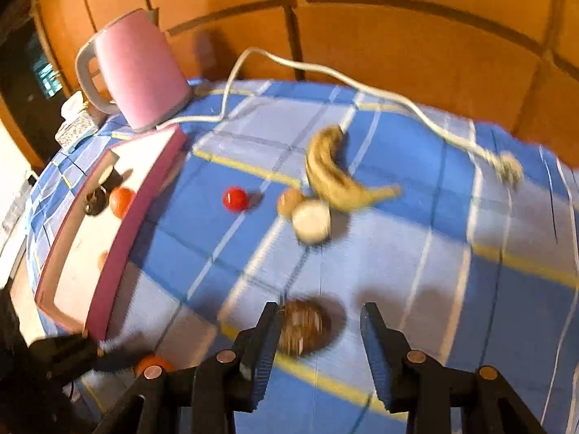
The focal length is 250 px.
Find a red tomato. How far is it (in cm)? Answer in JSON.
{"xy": [236, 199], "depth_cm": 22.6}
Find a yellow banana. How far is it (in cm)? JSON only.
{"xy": [345, 193], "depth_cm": 22.2}
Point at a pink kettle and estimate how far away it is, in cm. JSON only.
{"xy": [148, 87], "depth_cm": 29.3}
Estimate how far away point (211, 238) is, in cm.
22.4
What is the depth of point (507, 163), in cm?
22.1
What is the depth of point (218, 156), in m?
0.283
